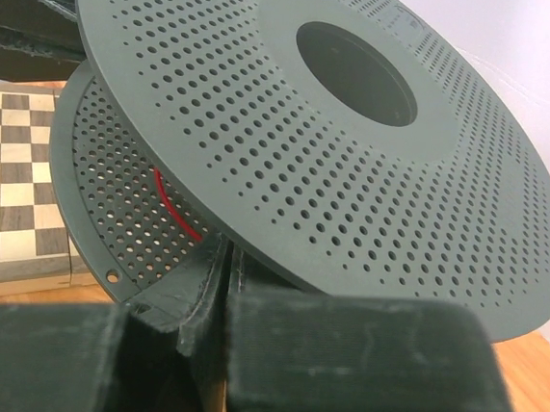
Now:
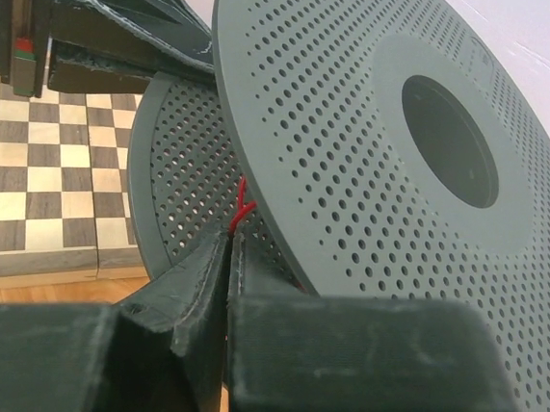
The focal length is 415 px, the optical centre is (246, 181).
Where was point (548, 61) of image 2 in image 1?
[485, 60]
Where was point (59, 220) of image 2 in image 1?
[31, 231]
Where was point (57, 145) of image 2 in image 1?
[28, 163]
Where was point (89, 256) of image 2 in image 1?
[61, 263]
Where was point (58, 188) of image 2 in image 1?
[30, 201]
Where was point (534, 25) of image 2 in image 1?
[469, 29]
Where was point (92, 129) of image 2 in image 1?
hidden
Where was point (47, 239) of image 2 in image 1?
[20, 248]
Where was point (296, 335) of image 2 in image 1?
on the gripper
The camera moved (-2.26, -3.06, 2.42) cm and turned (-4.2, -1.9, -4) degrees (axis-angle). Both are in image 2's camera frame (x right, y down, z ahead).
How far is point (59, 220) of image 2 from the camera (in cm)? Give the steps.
In image 1: (31, 231)
Lens distortion: small
Without the rotation = (31, 231) rotated by (4.2, 1.9, 4) degrees = (47, 186)
Shift in y = 186 - 220 = -34 px
Pixels from centre = 186 - 181 = 5 px
Depth = (focal length × move down - pixels from centre × move ahead) / shift = (415 × (-3.06) - 5 × 2.42) / (-34) = (-1269.9 - 12.1) / (-34) = -1282 / (-34) = 37.7 cm
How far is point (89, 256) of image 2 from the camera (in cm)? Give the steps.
In image 1: (61, 263)
Lens distortion: small
Without the rotation = (61, 263) rotated by (4.2, 1.9, 4) degrees = (75, 219)
Shift in y = 219 - 256 = -37 px
Pixels from centre = 219 - 181 = 38 px
Depth = (focal length × move down - pixels from centre × move ahead) / shift = (415 × (-3.06) - 38 × 2.42) / (-37) = (-1269.9 - 91.96) / (-37) = -1361.86 / (-37) = 36.8 cm
